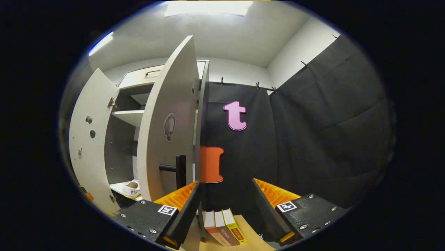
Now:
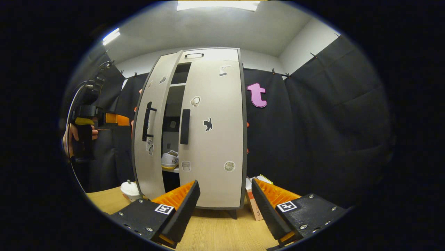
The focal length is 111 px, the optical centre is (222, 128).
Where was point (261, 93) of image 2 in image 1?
[240, 113]
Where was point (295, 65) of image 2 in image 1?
[284, 77]
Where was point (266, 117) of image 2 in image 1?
[244, 142]
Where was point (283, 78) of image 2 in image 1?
[269, 93]
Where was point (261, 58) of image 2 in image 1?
[247, 71]
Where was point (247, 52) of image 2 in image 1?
[233, 63]
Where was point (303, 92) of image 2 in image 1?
[290, 110]
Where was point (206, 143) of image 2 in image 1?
hidden
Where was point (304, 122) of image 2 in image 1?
[290, 147]
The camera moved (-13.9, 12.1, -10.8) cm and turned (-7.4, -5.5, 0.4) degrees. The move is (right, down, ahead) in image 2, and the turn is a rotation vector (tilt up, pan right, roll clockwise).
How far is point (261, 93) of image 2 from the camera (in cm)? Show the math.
In image 1: (240, 113)
Lens distortion: too large to triangulate
Estimated depth: about 97.9 cm
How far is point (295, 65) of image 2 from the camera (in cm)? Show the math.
In image 1: (284, 77)
Lens distortion: too large to triangulate
Estimated depth: about 125.0 cm
